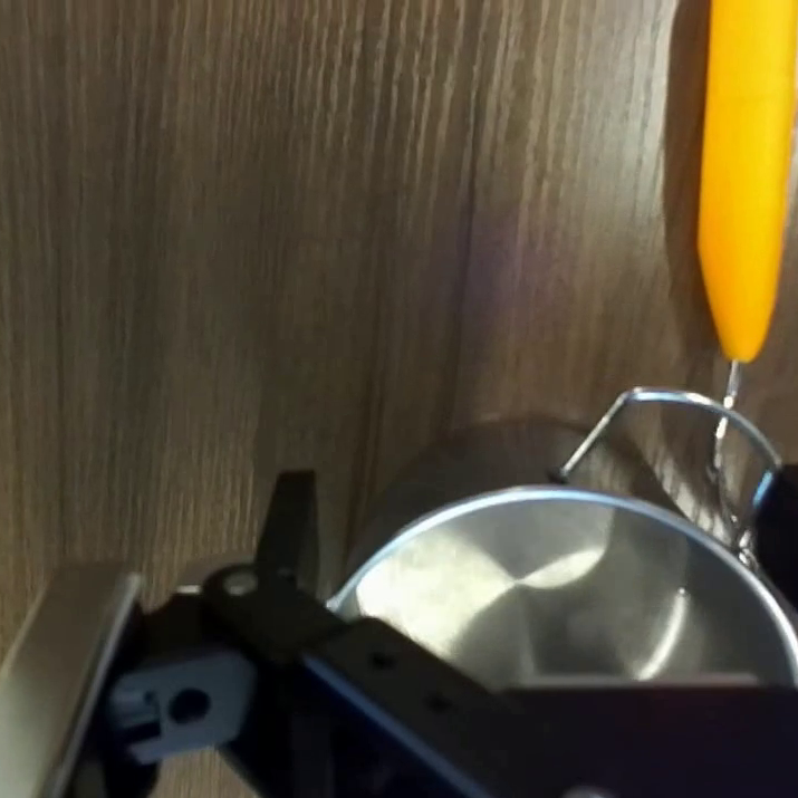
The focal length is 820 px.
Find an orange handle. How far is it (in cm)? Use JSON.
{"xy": [750, 107], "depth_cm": 17.5}
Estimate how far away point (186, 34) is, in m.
0.195
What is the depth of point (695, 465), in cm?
20.7
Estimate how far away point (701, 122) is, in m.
0.189
